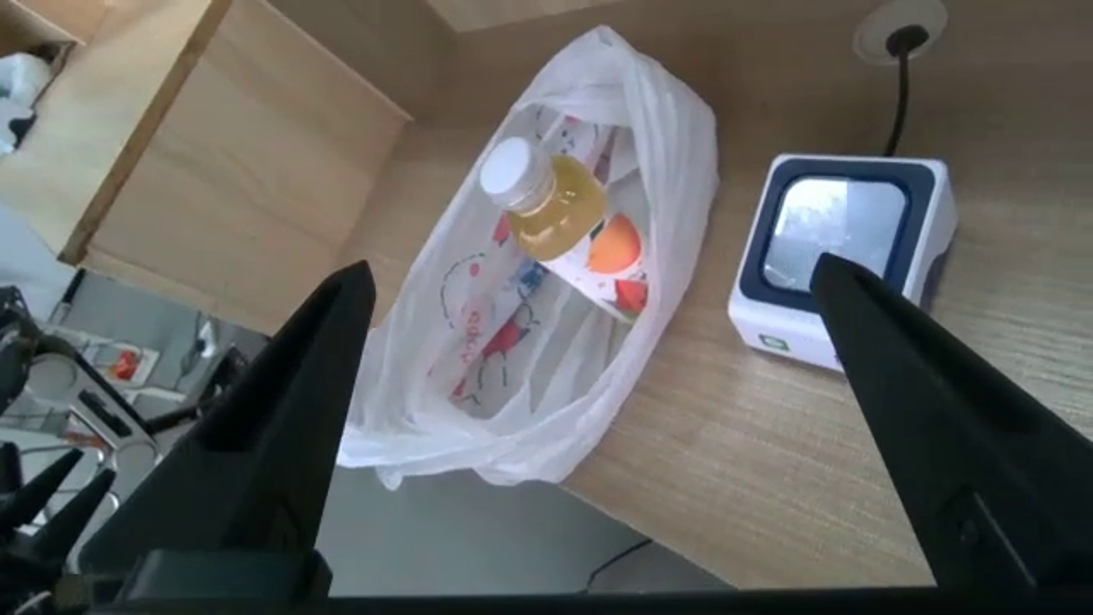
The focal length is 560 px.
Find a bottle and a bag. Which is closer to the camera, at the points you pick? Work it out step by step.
Bottle: at (583, 238), depth ≈ 33.7 cm
Bag: at (543, 369), depth ≈ 42.6 cm
Comparison: 33.7 < 42.6
Closer to the camera: bottle
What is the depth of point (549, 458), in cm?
39.2
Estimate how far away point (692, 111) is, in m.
0.40
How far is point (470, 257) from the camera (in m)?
0.47
